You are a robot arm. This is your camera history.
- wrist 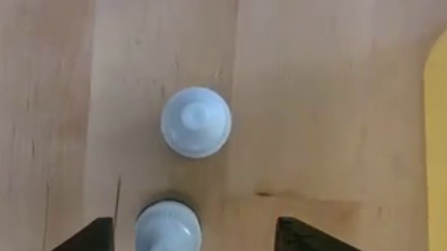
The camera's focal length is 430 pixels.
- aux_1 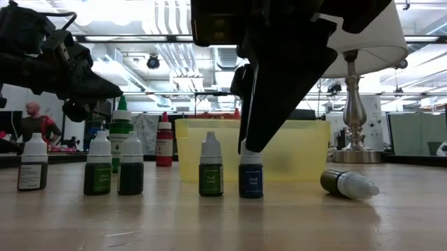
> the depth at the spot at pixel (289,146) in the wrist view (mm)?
143
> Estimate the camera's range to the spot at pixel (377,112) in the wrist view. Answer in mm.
145
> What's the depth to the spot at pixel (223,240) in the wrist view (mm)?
139
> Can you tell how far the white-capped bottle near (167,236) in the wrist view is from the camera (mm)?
96
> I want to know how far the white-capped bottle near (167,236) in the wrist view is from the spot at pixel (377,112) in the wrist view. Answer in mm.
83
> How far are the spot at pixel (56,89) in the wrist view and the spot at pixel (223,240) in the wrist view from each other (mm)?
74
